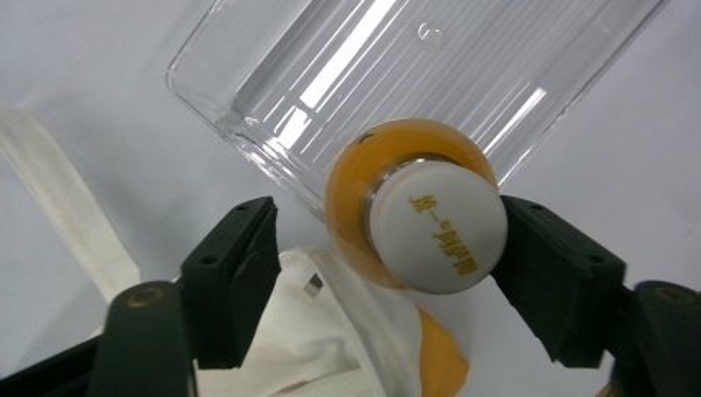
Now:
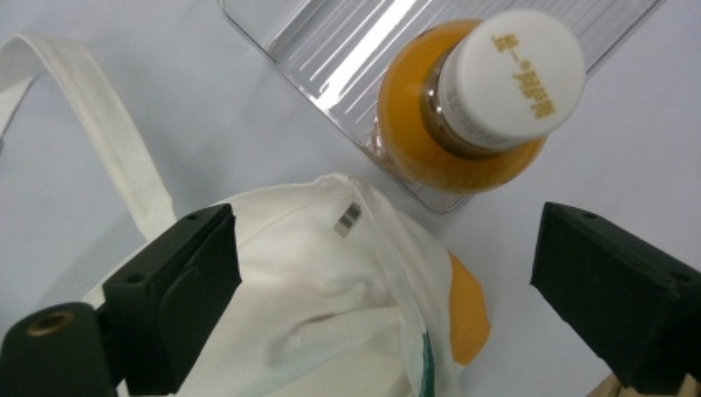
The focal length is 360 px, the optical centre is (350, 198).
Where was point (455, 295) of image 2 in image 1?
[426, 351]
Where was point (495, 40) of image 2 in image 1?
[412, 201]
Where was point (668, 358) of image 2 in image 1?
on the gripper
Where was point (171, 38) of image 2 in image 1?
[130, 95]
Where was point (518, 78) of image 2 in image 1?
[438, 237]
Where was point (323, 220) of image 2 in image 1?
[293, 281]
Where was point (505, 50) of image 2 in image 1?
[423, 210]
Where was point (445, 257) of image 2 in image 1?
[414, 316]
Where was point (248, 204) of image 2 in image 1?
hidden
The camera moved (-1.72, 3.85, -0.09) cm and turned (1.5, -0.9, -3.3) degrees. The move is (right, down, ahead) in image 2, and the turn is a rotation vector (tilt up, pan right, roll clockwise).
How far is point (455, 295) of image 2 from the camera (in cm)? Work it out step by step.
Same point in image 1: (426, 351)
Lens distortion: small
Without the rotation = (426, 351) rotated by (-1.5, 0.9, 3.3) degrees = (423, 367)
Parallax in y = 367 - 295 = 72 px
Pixels from centre = 367 - 198 = 169 px
Depth = (focal length * move down - pixels from centre * move ahead) / parallax = (360 * 3.85 - 169 * (-0.09)) / 72 = (1386 - (-15.21)) / 72 = 1401.21 / 72 = 19.5 cm
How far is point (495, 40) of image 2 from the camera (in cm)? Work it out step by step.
Same point in image 1: (412, 201)
Lens distortion: small
Without the rotation = (412, 201) rotated by (-1.5, 0.9, 3.3) degrees = (417, 214)
Parallax in y = 214 - 40 = 174 px
Pixels from centre = 214 - 198 = 16 px
Depth = (focal length * move down - pixels from centre * move ahead) / parallax = (360 * 3.85 - 16 * (-0.09)) / 174 = (1386 - (-1.44)) / 174 = 1387.44 / 174 = 8.0 cm
